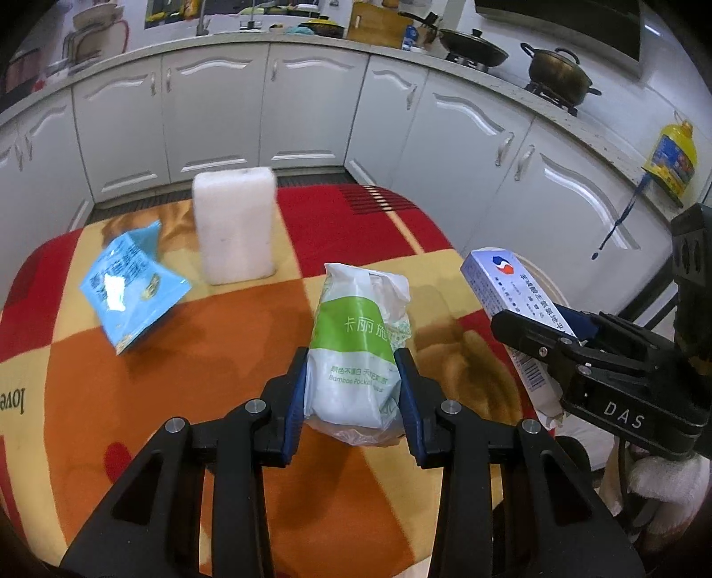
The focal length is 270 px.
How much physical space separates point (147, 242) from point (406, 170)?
0.95 meters

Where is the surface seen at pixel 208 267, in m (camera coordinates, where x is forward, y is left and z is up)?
(0.186, 0.109, 0.017)

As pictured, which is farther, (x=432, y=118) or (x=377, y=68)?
(x=377, y=68)

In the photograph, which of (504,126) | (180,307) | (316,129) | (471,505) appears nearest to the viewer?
(471,505)

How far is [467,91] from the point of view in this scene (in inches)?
23.19

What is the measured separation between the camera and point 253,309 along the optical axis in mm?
200

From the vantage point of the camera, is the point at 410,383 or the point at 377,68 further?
the point at 377,68

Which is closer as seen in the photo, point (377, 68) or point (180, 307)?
point (180, 307)

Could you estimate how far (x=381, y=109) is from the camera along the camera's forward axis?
974 millimetres

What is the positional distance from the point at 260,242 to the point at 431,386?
0.15 meters

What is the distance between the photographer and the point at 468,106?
0.61m

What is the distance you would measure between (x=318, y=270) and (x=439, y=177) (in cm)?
73.6

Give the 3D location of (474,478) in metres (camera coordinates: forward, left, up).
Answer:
(0.049, -0.029, -0.044)

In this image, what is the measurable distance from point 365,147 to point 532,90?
800 millimetres

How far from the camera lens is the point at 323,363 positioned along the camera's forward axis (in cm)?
9.8

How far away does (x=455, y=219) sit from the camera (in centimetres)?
79.0

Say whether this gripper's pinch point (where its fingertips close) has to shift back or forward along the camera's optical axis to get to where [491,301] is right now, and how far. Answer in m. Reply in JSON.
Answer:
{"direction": "forward", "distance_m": 0.019}

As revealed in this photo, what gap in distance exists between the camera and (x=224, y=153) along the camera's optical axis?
3.501 ft

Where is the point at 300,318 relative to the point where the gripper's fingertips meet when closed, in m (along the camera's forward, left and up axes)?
(0.073, 0.039, 0.014)

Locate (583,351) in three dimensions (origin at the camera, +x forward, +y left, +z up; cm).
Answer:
(8.9, -10.5, -2.7)

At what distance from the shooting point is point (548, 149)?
1.464 feet

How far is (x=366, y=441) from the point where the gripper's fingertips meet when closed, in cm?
4.3

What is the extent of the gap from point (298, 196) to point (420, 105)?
0.77 m

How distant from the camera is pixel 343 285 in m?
0.11

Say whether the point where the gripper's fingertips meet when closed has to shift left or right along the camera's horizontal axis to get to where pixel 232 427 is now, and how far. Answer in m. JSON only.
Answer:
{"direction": "left", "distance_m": 0.034}

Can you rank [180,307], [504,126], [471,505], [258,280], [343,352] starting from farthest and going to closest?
[504,126]
[258,280]
[180,307]
[343,352]
[471,505]

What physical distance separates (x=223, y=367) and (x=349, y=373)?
0.375 ft
